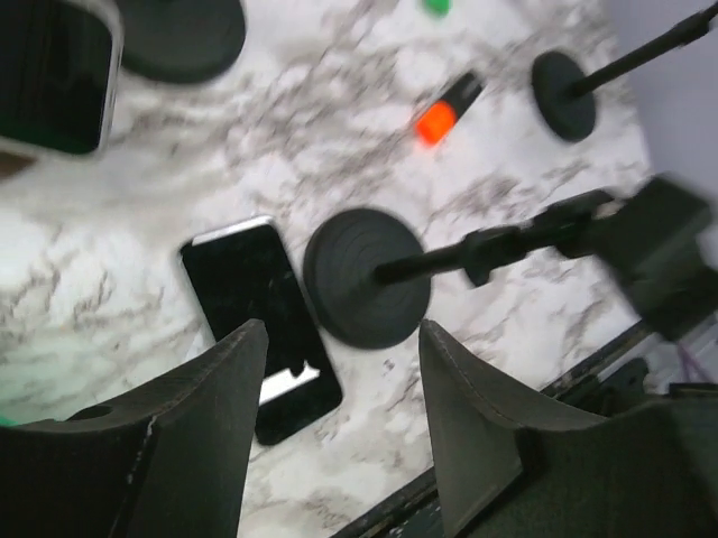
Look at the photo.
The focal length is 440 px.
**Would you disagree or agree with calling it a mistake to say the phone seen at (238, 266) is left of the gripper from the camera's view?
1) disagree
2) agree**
1

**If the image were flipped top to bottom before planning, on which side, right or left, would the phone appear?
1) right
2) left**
2

